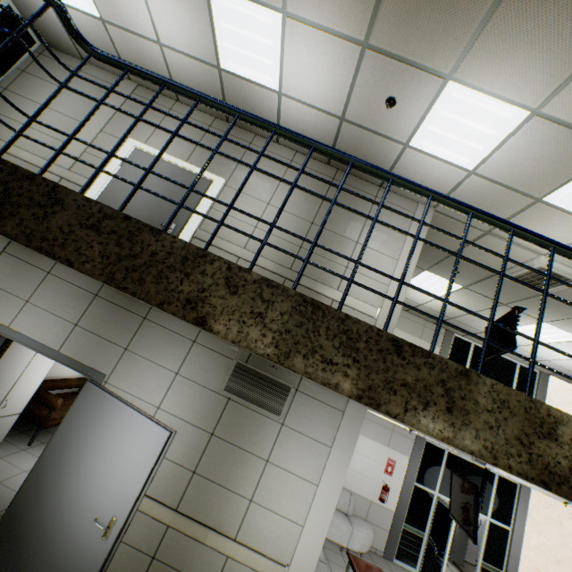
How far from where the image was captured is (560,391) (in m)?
9.32

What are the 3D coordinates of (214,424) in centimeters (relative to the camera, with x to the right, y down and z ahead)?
(-96, 188, 387)

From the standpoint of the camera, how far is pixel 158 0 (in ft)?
12.3

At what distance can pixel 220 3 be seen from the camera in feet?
11.4

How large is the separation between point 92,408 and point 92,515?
3.73 ft

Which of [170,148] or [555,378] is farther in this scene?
[555,378]

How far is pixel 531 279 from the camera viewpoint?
550 centimetres

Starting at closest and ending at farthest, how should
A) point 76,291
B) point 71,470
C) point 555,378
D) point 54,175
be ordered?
point 71,470, point 76,291, point 54,175, point 555,378

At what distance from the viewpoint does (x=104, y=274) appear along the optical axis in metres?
1.15

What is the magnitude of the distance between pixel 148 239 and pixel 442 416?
137cm

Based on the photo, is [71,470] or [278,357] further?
[71,470]

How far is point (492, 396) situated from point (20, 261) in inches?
229

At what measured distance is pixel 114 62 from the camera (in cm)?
177

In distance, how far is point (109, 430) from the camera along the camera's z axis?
3514mm

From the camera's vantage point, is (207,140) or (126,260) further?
(207,140)

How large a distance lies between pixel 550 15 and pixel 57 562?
712 cm

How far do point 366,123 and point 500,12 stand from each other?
67.3 inches

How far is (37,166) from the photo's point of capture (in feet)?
15.4

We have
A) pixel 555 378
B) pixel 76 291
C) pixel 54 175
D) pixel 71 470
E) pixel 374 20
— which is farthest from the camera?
pixel 555 378

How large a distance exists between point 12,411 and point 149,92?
6221 millimetres

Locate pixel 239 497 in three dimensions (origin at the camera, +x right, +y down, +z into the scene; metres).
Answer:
(-0.60, 2.71, 3.66)

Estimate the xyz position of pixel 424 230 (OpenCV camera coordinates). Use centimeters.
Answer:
(236, -95, 488)

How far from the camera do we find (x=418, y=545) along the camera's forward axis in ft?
26.1
